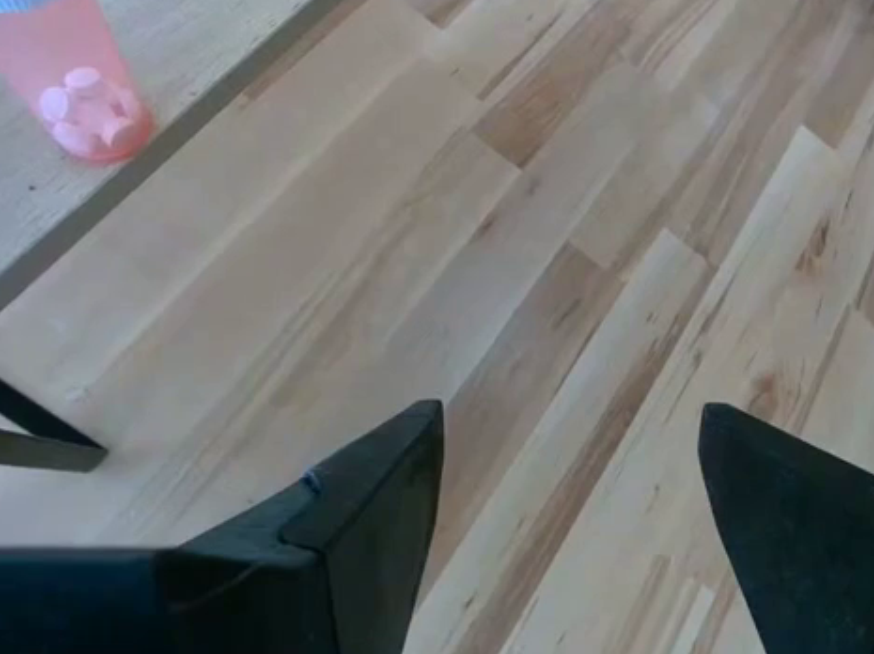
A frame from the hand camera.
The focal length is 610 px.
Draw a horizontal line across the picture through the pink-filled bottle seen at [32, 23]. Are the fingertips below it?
yes

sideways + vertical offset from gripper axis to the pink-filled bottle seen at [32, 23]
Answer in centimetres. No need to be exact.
left: 10 / up: 7

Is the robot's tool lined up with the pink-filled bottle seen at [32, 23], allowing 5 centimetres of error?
no

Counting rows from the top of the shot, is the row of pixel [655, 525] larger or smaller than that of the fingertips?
larger

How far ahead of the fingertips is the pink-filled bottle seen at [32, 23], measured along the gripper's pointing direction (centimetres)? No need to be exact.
3

